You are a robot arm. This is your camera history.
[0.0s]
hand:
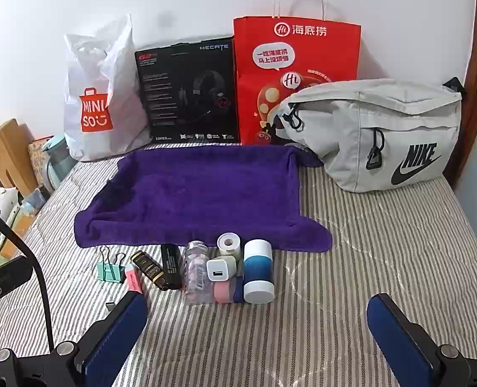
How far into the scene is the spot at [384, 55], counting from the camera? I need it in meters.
0.459 m.
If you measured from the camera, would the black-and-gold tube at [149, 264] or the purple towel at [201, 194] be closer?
The black-and-gold tube.
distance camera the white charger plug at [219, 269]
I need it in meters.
0.296 m.
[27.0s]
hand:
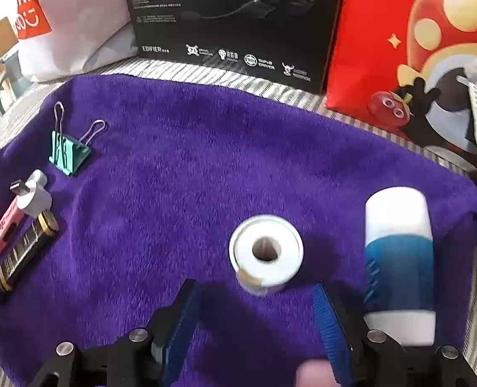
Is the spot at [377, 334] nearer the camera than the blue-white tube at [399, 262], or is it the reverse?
The spot at [377, 334].
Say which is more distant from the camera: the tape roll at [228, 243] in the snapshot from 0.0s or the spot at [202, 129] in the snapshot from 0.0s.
The spot at [202, 129] in the snapshot from 0.0s.
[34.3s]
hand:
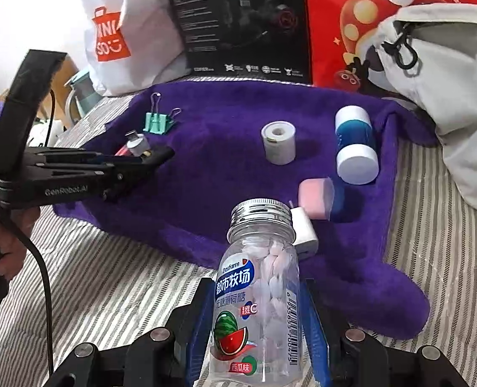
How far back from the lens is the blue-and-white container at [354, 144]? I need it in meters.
0.195 m.
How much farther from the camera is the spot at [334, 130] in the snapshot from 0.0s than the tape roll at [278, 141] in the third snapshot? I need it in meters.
0.167 m.
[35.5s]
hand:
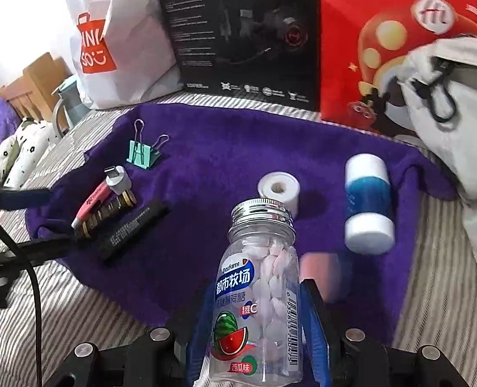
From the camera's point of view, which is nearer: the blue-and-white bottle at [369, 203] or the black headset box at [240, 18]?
The blue-and-white bottle.
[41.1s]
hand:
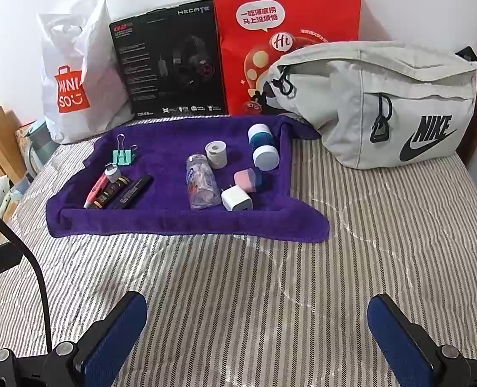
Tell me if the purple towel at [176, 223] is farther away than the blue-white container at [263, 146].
Nope.
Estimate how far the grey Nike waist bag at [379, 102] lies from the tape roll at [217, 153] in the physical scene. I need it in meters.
0.230 m.
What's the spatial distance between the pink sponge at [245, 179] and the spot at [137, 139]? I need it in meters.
0.244 m.
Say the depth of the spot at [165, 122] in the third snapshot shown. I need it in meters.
0.310 m.
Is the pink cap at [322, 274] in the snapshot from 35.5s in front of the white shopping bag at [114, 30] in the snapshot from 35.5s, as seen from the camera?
Yep.
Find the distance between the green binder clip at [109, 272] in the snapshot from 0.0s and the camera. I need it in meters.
0.334 m.
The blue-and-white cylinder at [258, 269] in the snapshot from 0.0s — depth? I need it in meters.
0.292 m.
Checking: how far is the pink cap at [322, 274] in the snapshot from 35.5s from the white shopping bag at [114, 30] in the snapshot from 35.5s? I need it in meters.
0.369 m.
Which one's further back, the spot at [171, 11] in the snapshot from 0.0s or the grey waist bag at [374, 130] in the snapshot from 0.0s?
The spot at [171, 11] in the snapshot from 0.0s.
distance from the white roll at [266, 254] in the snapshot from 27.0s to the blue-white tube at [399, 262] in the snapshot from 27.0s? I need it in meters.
0.059 m.
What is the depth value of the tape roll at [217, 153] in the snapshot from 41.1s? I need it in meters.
0.362 m.
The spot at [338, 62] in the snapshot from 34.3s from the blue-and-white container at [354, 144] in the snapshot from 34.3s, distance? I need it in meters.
0.141 m.
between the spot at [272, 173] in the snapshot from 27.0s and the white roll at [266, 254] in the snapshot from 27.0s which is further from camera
The spot at [272, 173] in the snapshot from 27.0s.
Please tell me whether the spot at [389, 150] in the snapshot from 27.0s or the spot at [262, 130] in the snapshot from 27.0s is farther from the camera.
The spot at [262, 130] in the snapshot from 27.0s.
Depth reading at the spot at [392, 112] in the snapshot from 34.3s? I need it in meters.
0.210 m.
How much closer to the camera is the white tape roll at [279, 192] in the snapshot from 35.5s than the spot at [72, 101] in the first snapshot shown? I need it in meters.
0.298 m.
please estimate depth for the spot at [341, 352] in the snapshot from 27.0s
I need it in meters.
0.067 m.
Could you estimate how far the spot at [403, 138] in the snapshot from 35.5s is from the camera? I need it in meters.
0.233 m.
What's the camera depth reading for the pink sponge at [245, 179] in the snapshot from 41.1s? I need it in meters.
0.334 m.
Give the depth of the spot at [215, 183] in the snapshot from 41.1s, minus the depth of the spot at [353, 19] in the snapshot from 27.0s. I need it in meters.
0.203 m.
